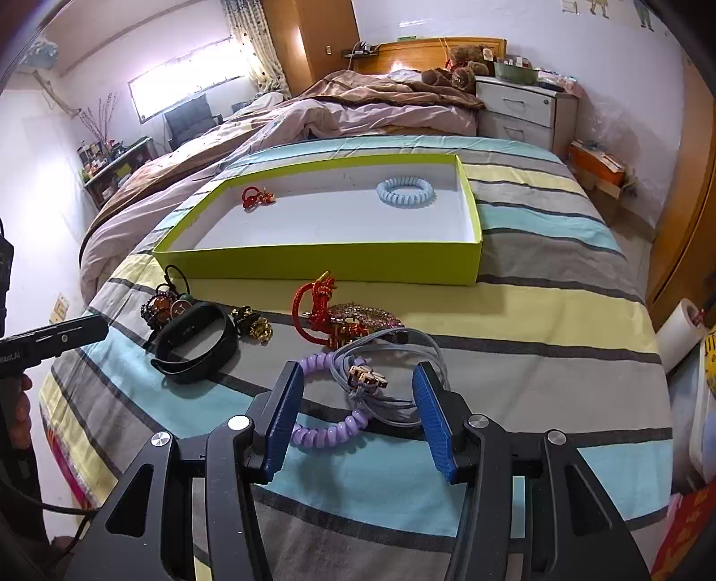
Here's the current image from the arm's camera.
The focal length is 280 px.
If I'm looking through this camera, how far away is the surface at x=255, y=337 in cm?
16.4 centimetres

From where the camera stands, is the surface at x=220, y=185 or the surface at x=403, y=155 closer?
the surface at x=403, y=155

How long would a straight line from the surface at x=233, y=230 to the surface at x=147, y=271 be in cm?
12.1 centimetres

